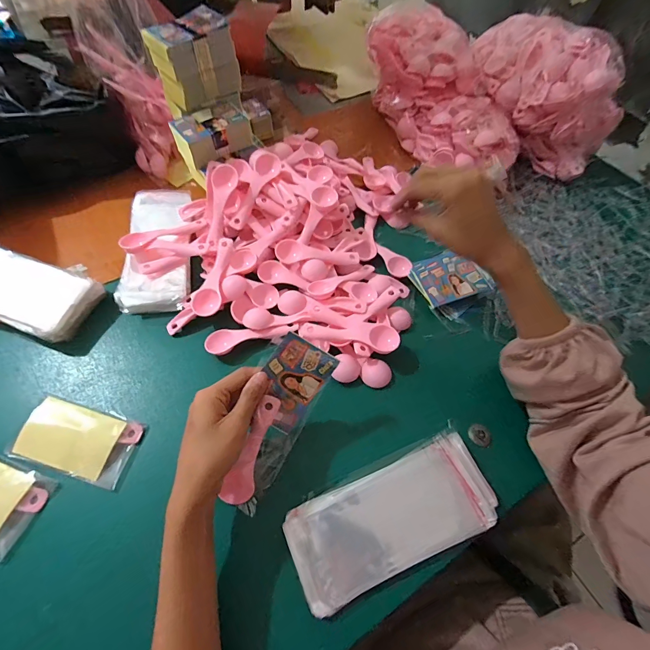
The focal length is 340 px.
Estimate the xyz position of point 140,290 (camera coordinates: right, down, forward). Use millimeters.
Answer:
(-232, -43, 424)

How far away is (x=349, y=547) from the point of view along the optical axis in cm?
31.4

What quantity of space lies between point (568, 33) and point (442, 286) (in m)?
0.495

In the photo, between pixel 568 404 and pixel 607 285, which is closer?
pixel 568 404

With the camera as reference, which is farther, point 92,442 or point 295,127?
point 295,127

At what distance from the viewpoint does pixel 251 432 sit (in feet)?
1.058

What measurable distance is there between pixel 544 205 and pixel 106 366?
27.60 inches

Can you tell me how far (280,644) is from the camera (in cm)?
28.2

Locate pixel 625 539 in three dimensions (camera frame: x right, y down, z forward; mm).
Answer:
(247, 177, 278)

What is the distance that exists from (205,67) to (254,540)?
0.568 metres

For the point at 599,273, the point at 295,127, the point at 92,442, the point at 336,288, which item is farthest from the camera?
the point at 295,127

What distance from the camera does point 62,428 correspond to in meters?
0.348

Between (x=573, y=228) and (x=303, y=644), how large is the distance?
65.0 cm

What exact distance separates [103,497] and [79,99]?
1.700ft

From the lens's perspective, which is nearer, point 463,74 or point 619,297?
point 619,297

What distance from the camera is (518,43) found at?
1.910ft

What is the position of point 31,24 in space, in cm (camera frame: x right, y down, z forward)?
(-66.5, -68.1, 76.2)

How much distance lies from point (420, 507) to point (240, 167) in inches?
18.56

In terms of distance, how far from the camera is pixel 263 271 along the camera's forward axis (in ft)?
1.505

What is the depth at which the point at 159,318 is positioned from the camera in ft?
1.420

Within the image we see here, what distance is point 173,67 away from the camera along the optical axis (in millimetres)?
421

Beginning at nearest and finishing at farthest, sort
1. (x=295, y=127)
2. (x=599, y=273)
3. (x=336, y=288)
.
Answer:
(x=336, y=288) → (x=599, y=273) → (x=295, y=127)

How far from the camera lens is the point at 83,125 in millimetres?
487
